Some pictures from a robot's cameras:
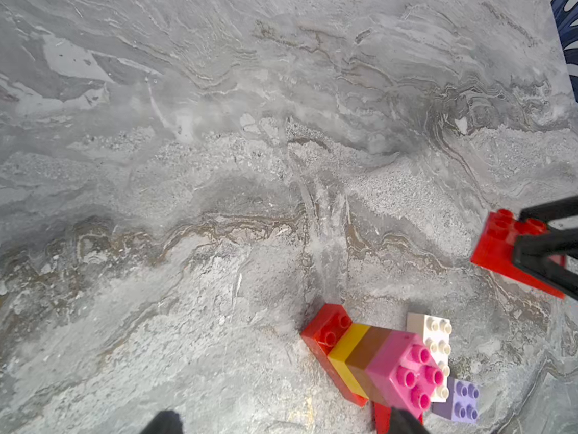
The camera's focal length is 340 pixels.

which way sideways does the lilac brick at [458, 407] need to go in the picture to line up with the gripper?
Left
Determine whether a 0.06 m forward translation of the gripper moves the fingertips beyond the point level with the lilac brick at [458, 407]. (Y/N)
N
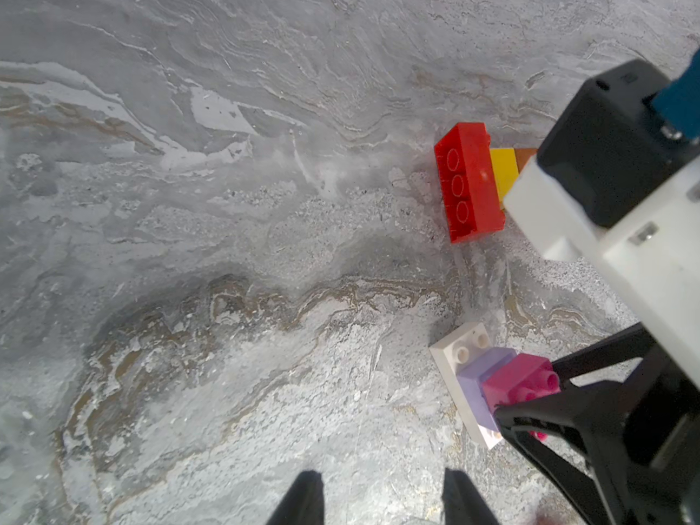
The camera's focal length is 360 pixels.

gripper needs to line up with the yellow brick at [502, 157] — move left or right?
Right
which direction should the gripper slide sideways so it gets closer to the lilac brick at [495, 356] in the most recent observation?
Right
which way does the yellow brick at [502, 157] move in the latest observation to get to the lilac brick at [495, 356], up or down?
Down
